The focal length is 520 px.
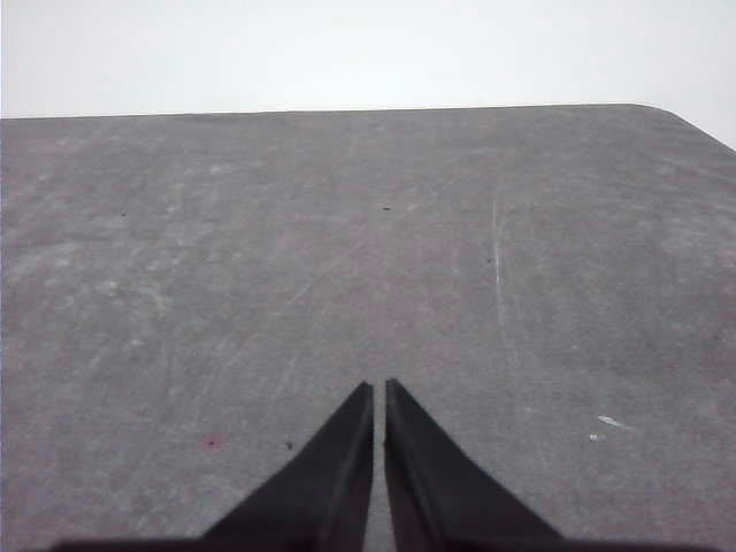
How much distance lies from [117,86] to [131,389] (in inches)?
20.82

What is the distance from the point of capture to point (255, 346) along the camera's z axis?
1.011ft

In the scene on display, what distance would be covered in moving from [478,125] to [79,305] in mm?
484

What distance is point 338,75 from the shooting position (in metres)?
0.666

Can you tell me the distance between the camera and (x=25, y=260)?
1.278ft

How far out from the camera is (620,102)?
0.691 metres

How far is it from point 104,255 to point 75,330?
8.9 centimetres

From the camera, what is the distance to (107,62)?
65.1cm

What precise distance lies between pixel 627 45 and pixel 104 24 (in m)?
0.640

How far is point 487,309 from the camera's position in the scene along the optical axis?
1.101 ft

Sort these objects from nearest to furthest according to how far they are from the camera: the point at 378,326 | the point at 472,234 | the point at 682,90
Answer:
the point at 378,326
the point at 472,234
the point at 682,90

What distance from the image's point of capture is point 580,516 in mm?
219

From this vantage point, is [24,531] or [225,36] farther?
[225,36]

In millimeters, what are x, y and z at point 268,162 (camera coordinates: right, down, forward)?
(-115, -118, 549)

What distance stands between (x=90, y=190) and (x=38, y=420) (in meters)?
0.294

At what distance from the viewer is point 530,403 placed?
27.0 centimetres

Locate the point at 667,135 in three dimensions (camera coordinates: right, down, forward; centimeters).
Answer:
(33.7, -16.2, 60.9)

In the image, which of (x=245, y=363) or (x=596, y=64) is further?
(x=596, y=64)

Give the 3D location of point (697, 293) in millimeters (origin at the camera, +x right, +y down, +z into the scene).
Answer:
(213, 13, 348)

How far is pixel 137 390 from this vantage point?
0.918ft

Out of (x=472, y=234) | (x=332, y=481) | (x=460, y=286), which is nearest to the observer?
(x=332, y=481)

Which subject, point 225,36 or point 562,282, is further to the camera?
point 225,36

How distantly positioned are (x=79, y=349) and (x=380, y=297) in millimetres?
183
